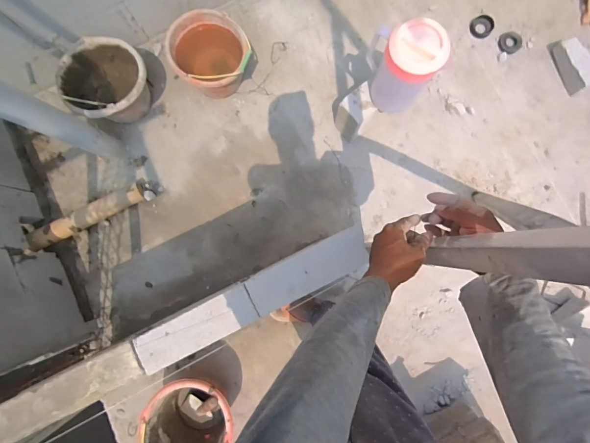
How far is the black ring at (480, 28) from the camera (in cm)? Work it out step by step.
Opposite edges: (469, 26), (494, 26)
Physical size ≈ 10.5 cm
Apparent size = 494 − 469 = 25 px
Focal length ≈ 310 px
Distance = focal length × physical size ÷ apparent size = 310 × 10.5 ÷ 25 = 130.2 cm
